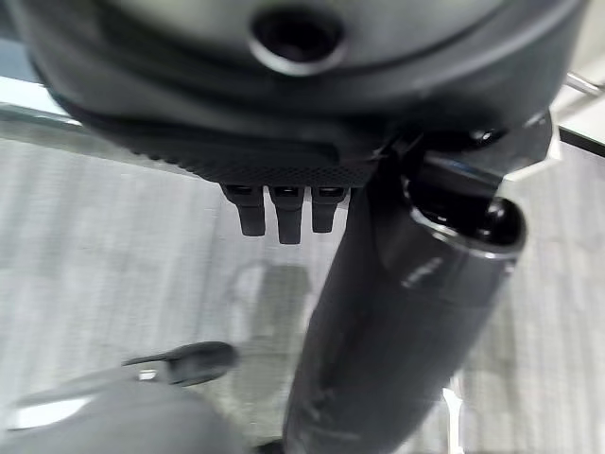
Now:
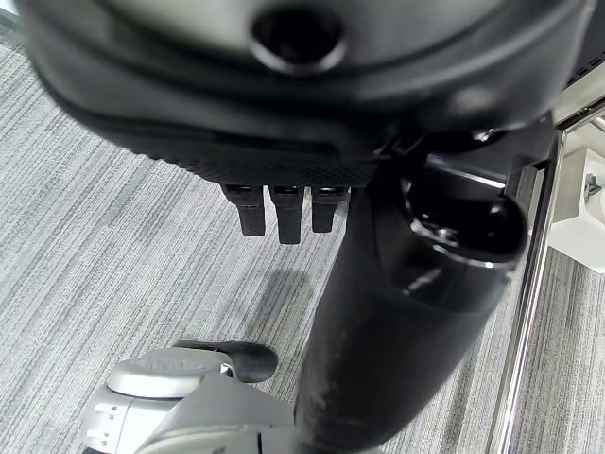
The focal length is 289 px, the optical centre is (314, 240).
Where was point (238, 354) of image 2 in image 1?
[192, 356]
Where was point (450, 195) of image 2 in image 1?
on the gripper
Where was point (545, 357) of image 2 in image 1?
hidden
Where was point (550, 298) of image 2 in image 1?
hidden
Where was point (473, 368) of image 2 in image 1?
hidden
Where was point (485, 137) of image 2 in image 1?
on the gripper
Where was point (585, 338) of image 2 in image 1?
hidden
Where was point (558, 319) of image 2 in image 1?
hidden
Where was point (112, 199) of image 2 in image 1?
out of view
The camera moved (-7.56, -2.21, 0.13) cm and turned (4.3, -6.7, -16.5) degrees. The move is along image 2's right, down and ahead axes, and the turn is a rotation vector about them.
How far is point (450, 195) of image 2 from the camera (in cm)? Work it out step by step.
Same point in image 1: it moves with the camera, so can't triangulate
Depth by eye: about 6.2 cm
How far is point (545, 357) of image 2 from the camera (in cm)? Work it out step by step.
Same point in image 1: hidden, so can't triangulate
Depth by eye: about 68.1 cm
